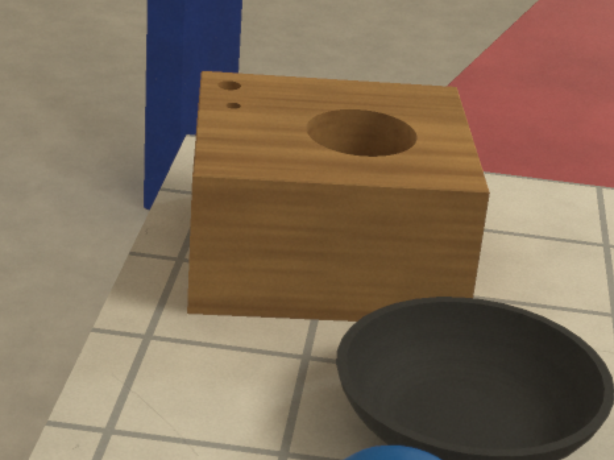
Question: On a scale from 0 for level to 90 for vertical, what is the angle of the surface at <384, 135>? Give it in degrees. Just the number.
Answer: 90

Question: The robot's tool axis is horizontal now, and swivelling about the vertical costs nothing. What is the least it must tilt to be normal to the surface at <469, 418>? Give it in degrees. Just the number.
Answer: 90

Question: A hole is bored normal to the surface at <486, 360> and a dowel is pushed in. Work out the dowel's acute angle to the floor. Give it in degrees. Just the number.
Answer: 50

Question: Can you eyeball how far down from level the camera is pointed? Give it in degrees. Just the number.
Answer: 28

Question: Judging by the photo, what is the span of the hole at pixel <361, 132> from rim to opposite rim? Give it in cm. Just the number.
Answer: 4

